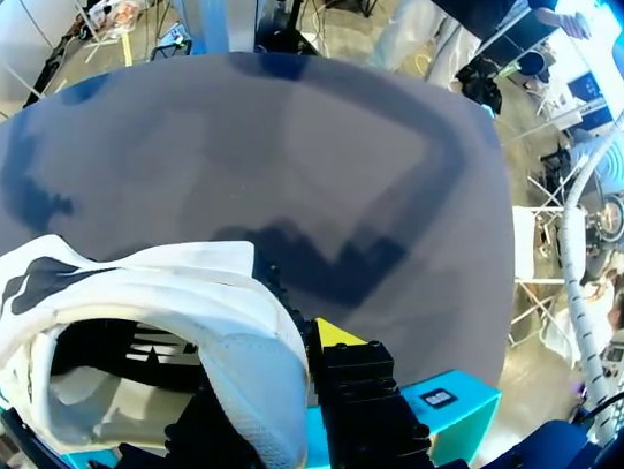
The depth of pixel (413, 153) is 0.412 m.
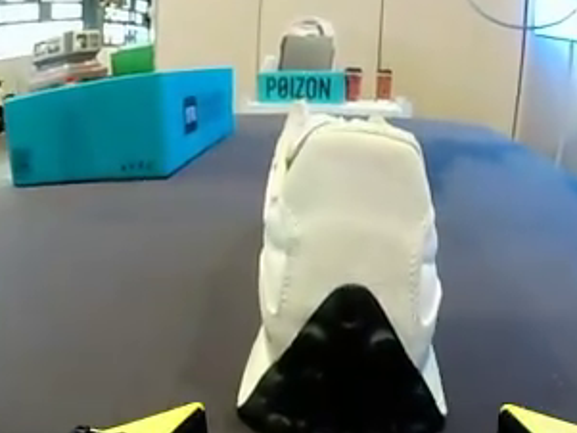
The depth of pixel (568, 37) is 1.509 m.
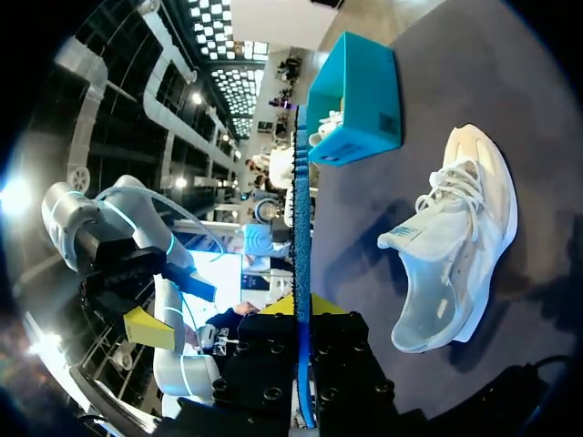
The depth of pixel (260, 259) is 3.493 m.
